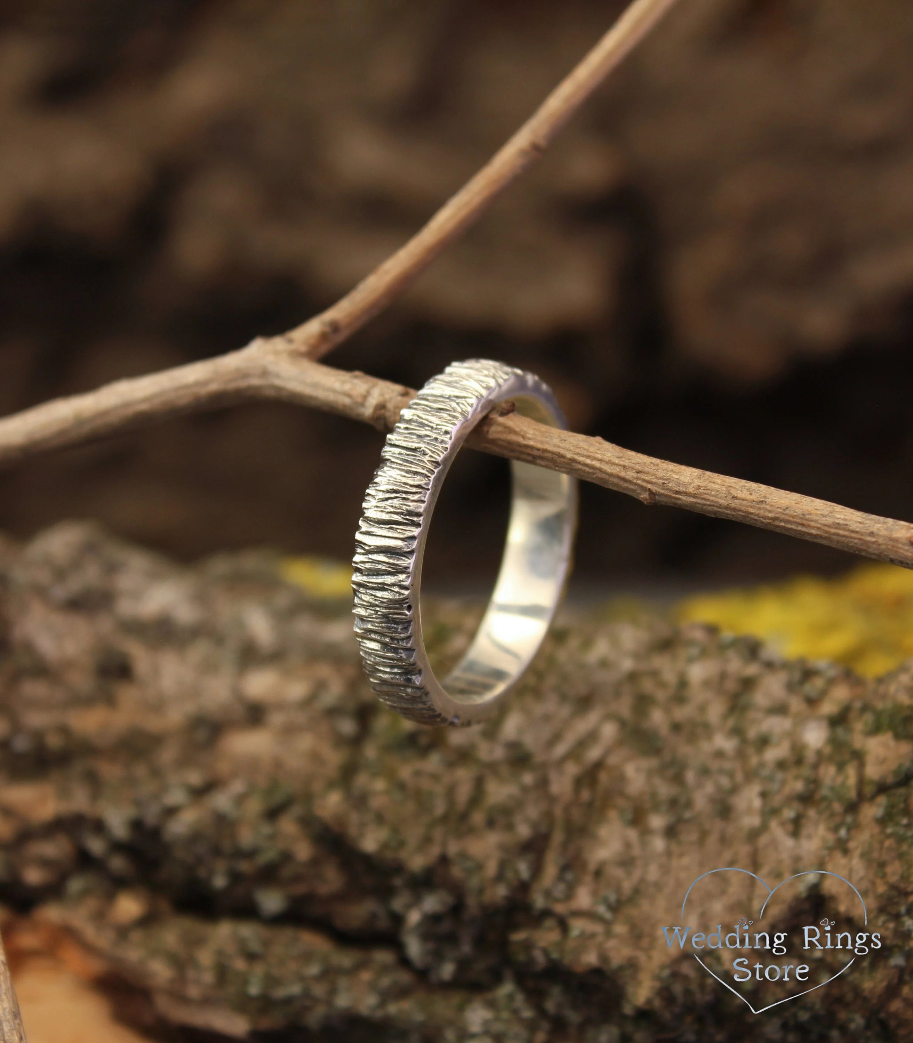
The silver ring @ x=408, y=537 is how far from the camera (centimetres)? 8.3 cm.
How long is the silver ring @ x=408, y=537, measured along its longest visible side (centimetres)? 2.1 cm.
